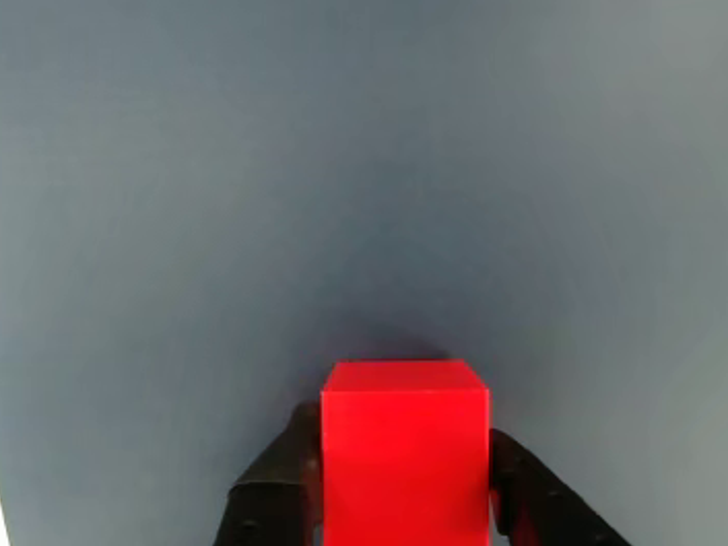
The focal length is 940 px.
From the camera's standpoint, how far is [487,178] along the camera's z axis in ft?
0.53

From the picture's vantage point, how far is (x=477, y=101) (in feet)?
0.53

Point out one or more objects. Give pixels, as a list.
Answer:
- red cube [403,460]

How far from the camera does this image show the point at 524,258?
0.16m

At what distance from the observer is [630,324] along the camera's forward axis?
163 mm

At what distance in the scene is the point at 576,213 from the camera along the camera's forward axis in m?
0.16

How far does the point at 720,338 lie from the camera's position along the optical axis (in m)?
0.16

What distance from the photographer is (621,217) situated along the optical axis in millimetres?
162

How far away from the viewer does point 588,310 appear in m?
0.16

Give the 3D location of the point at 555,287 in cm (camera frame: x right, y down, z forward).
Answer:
(3.3, 0.3, 16.2)
